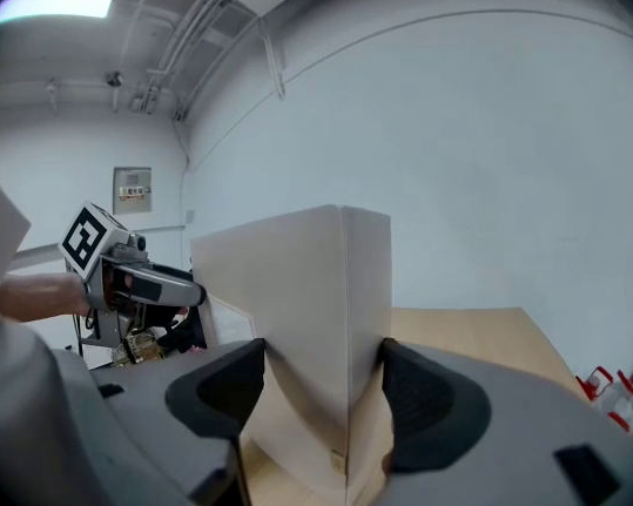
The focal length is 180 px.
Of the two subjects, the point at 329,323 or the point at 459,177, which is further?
the point at 459,177

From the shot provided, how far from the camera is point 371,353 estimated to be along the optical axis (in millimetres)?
76

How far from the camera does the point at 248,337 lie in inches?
4.13

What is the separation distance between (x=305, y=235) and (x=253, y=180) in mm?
1239

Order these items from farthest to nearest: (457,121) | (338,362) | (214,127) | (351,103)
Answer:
(214,127) > (351,103) > (457,121) > (338,362)

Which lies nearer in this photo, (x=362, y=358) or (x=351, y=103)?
(x=362, y=358)

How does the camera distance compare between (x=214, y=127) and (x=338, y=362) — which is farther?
(x=214, y=127)

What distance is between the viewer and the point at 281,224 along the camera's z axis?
0.078m

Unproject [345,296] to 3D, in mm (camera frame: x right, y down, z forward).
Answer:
(10, 16, 62)

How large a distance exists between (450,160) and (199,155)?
7.283ft

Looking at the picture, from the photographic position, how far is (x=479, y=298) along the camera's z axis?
51.0 cm

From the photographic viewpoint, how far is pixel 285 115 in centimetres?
89.6

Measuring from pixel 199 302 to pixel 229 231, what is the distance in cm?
10.1

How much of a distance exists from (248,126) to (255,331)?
1470 millimetres

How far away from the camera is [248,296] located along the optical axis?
0.100 m

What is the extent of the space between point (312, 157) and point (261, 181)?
16.29 inches

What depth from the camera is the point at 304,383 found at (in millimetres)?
80

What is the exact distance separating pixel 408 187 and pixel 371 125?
32.3 centimetres

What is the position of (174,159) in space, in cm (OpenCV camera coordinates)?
(-176.0, -114.9, 172.2)

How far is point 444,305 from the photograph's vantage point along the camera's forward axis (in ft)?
1.949

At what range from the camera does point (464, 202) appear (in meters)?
0.508

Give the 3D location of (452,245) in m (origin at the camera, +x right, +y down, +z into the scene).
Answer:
(0.501, -0.026, 0.554)

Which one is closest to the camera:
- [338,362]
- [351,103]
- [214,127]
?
[338,362]
